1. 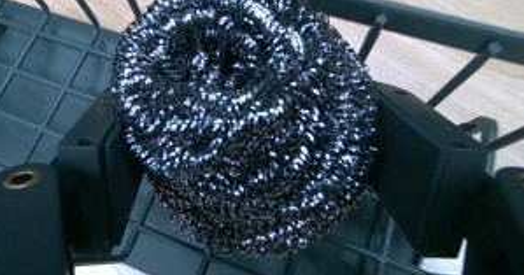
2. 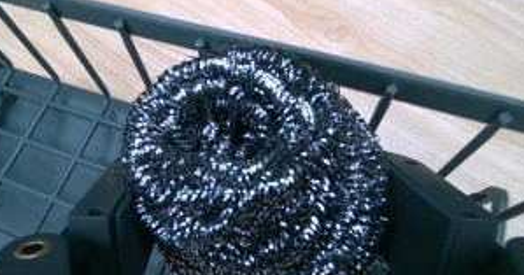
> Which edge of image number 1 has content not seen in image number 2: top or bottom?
bottom
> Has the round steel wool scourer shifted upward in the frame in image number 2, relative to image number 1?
no
